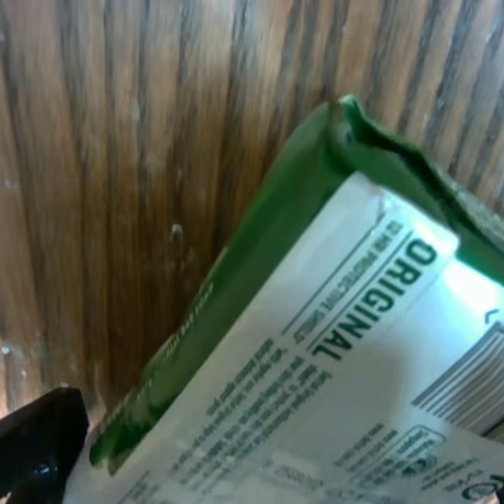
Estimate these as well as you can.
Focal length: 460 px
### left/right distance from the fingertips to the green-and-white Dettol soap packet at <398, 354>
Right by 0.014 m

